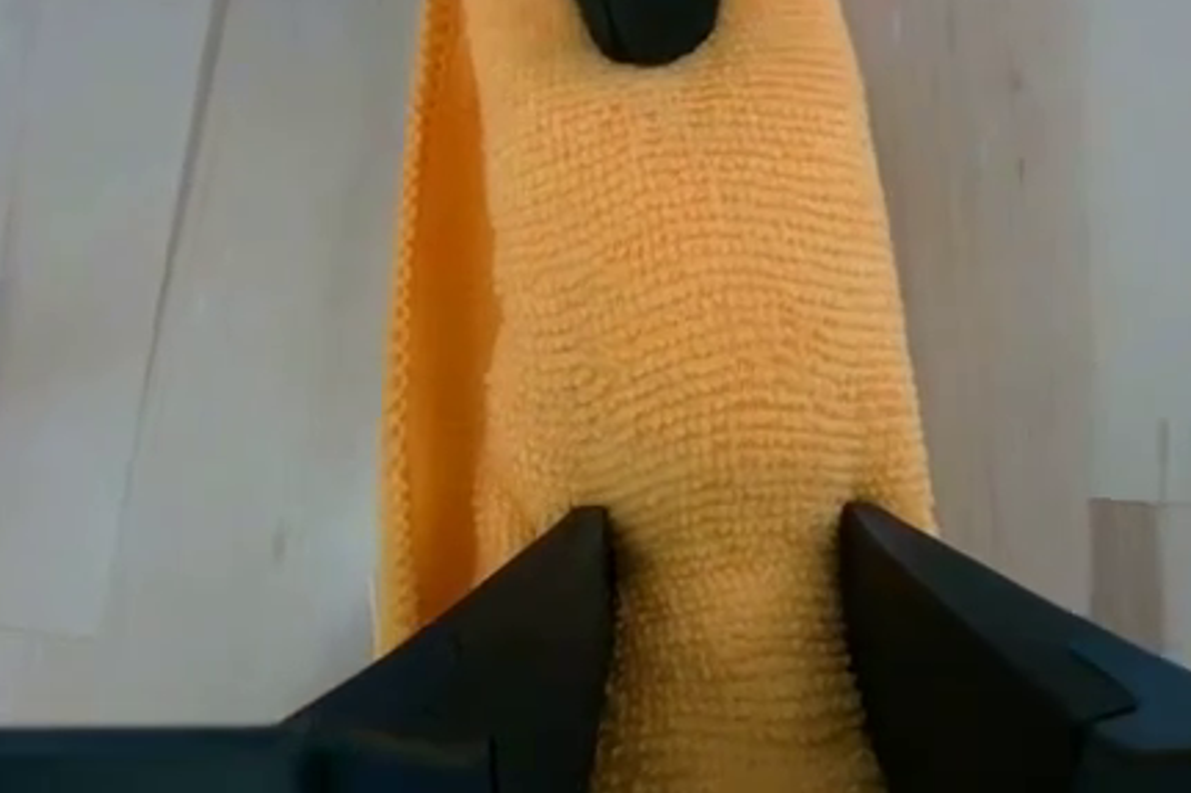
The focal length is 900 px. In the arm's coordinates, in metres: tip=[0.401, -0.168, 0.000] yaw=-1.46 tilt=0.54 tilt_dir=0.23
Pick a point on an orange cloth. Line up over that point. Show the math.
Orange cloth: at (653, 371)
Going straight down, the gripper lands at: (715, 549)
Error right in the image ≈ -0.007 m
Error up in the image ≈ 0.019 m
Image right, in the arm's axes = (cos(yaw), sin(yaw)) = (cos(-1.46), sin(-1.46)) = (0.111, -0.994)
Image up, in the arm's axes = (-sin(yaw), cos(yaw)) = (0.994, 0.111)
Move = error right × image right + error up × image up = -0.007 × (0.111, -0.994) + 0.019 × (0.994, 0.111) = (0.018, 0.009) m
New position = tip + move = (0.401, -0.168) + (0.018, 0.009) = (0.419, -0.159) m
Length of the move = √(0.018² + 0.009²) = 0.02012 m
Lined up before the move (within 0.02 m)? 0.02012 ≥ 0.02, so no
